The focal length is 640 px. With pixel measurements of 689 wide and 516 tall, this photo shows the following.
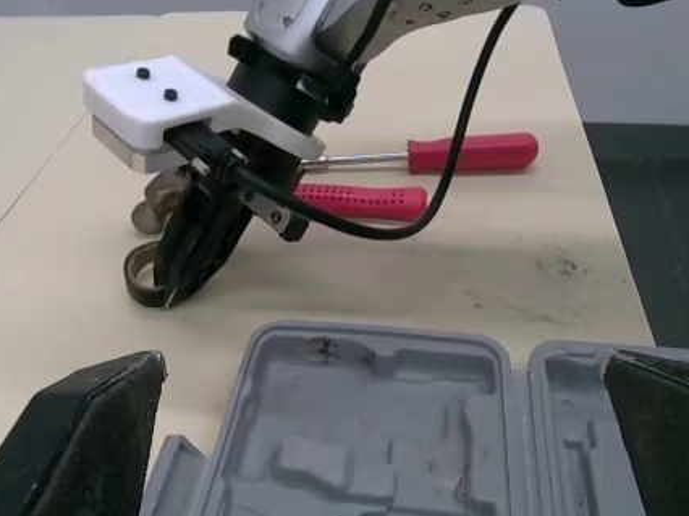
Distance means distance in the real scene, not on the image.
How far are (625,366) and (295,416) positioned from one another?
0.20 m

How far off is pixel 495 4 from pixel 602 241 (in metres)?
0.16

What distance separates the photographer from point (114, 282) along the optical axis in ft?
1.21

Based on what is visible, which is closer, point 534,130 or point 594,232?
point 594,232

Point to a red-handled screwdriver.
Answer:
(474, 152)

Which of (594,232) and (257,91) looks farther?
(594,232)

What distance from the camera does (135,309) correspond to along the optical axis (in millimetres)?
349

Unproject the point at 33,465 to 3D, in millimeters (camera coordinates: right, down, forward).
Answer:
(-31, 21, 62)

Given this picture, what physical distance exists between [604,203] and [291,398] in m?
0.24

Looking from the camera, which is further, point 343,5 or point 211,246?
point 211,246

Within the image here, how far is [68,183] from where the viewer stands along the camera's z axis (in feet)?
1.49

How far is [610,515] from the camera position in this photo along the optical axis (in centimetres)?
22.6

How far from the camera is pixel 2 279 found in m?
0.38

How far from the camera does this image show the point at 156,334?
1.094ft

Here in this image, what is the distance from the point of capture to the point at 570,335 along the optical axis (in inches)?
12.63

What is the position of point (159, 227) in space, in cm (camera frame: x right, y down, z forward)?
(-11.7, -1.9, 40.5)

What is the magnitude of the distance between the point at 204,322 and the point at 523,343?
166 mm

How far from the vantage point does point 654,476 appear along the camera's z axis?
85 mm
